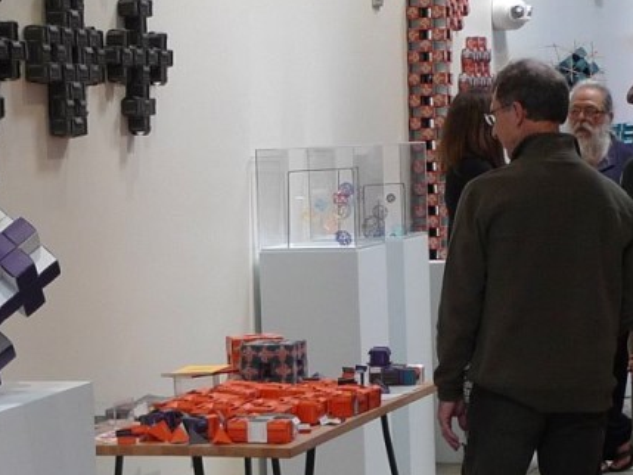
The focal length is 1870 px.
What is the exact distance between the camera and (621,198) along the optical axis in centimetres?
451

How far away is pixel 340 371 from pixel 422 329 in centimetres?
84

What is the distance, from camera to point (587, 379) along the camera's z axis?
4.36m

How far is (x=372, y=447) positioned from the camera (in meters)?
6.43

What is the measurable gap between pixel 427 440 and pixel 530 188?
292 centimetres

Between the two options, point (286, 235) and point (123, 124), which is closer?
point (123, 124)

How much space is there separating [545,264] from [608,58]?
326 inches

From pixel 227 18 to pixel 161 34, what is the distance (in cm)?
65

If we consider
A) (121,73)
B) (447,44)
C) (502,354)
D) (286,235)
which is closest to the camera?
(502,354)

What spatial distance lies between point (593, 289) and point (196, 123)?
203cm

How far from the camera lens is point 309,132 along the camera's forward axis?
7034 millimetres

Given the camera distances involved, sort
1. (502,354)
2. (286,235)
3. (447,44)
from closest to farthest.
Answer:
(502,354) < (286,235) < (447,44)

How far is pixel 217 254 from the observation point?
6.19 m

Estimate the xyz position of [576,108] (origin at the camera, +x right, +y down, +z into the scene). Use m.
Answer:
(0.90, -0.45, 6.60)

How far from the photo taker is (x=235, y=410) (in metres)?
4.63

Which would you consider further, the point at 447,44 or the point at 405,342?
the point at 447,44

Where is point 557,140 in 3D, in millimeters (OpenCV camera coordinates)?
(559, -224, 4434)

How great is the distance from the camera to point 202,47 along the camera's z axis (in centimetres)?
609

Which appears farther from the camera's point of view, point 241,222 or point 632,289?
point 241,222

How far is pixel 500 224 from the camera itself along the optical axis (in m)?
4.37

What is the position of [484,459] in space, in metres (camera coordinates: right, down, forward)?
(0.40, 0.52, 4.43)

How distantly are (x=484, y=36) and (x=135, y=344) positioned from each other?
4273mm

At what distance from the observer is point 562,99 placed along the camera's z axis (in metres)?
4.48
